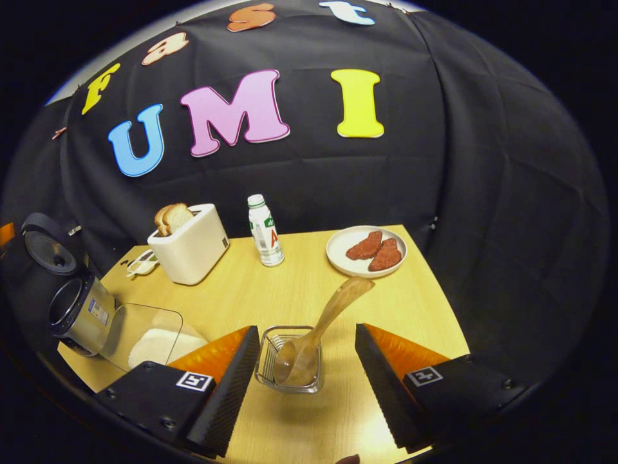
1. Estimate the camera's range to the point at <425, 283>. (Unit: millimeters) Answer in JSON.
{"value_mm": 380}
2. Which lies at a shorter distance from the camera: the point at <413, 319> or the point at <232, 316>? Answer in JSON.
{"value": "point at <413, 319>"}
3. is the point at <334, 208> closer than 1100 millimeters to the camera
Answer in JSON.
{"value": true}
4. How far into the scene is the point at <336, 95>, counting from the camera in millimeters? Answer in JSON.
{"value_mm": 523}
5. Need depth of the point at <177, 277> from the camera. (Unit: millimeters) Answer in JSON.
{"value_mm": 454}
6. Depth reading at the point at <232, 220> in millimeters? Answer in JSON.
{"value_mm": 744}
7. how far is the point at <177, 277> from the point at <334, 208> in real life
(Unit: millimeters) Answer in JSON.
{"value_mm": 570}
